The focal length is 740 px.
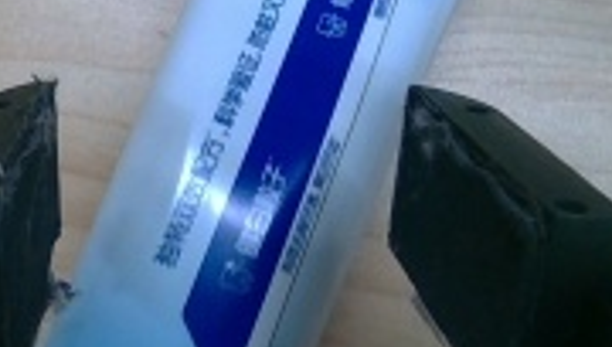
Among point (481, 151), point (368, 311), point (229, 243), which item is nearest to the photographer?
point (481, 151)

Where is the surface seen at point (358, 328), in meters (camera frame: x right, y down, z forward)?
(0.009, 0.029, 0.146)

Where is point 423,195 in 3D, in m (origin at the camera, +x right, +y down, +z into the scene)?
(0.014, 0.003, 0.099)

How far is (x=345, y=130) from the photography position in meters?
0.13

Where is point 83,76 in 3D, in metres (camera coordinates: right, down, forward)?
(-0.046, -0.020, 0.146)

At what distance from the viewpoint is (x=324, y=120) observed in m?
0.13

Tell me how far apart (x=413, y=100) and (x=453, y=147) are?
0.042ft

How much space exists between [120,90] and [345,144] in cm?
5.0

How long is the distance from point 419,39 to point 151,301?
6.7 cm

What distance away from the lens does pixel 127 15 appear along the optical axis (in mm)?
149

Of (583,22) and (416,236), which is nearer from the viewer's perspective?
(416,236)

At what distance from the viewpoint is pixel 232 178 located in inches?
4.68

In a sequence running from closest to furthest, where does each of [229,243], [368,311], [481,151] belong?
[481,151], [229,243], [368,311]

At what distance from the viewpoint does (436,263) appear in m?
0.10

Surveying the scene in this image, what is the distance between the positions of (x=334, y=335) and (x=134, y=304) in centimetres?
4.7

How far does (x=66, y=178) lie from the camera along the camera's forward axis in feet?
0.47

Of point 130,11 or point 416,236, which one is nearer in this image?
point 416,236

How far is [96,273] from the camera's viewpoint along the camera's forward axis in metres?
0.12

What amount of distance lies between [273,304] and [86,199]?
0.05m

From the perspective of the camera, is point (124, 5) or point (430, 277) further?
point (124, 5)

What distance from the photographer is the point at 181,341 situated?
0.364ft

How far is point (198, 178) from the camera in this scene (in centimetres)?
11.8
